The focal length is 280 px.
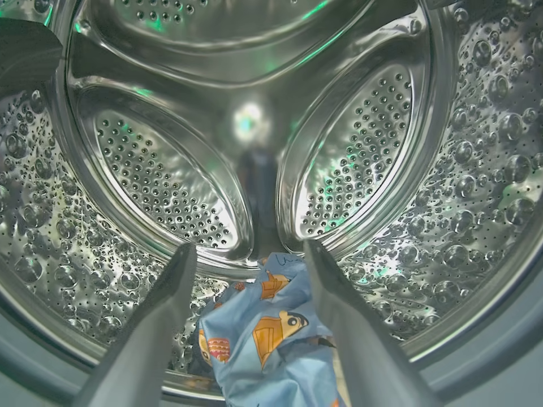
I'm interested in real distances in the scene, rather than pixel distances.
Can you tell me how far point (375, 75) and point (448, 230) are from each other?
0.203m

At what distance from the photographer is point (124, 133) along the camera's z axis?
0.367 metres

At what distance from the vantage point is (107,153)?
374mm

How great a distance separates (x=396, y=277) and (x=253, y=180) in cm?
22.0

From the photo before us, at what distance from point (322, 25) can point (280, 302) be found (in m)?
0.296

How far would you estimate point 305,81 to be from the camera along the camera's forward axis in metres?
0.345

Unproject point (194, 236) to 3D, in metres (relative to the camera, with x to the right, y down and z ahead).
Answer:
(-0.124, 0.053, 0.441)

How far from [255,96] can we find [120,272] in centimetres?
27.7

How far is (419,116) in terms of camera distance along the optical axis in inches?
15.35

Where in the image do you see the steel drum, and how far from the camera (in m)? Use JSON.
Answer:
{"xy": [153, 170], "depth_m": 0.393}

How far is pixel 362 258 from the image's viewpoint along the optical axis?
404 millimetres

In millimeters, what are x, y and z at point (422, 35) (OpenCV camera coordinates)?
(170, -190, 332)

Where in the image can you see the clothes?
[267,333]

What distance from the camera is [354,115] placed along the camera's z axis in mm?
380

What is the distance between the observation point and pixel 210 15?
29.9 centimetres

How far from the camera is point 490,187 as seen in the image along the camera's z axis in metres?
0.290
